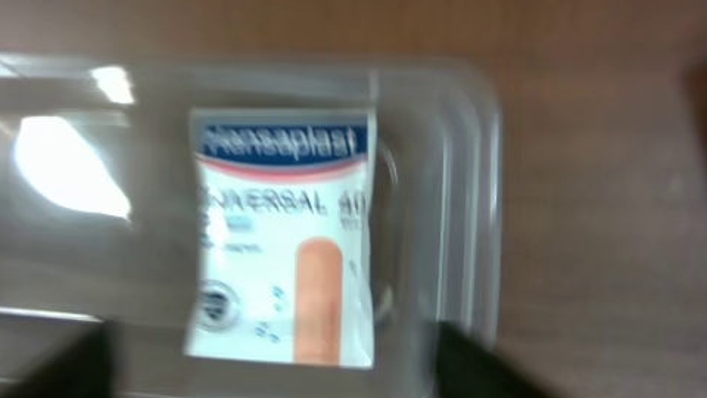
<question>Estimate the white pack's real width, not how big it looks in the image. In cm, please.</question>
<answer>7.1 cm</answer>
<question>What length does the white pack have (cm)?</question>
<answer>10.7 cm</answer>
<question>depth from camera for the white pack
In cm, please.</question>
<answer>20.1 cm</answer>
